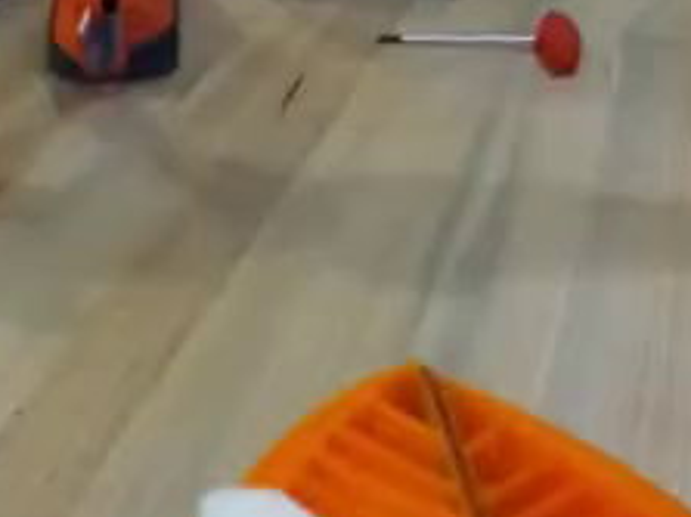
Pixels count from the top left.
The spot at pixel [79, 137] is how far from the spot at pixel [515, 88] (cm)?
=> 26.6 centimeters.
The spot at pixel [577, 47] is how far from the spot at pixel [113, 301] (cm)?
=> 37.5 centimeters.
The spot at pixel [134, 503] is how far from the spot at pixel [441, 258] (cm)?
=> 21.3 centimeters.
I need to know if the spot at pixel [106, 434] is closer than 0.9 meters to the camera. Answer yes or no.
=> Yes.
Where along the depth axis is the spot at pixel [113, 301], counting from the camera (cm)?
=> 49.3 centimeters.
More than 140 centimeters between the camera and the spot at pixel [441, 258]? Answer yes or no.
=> No.
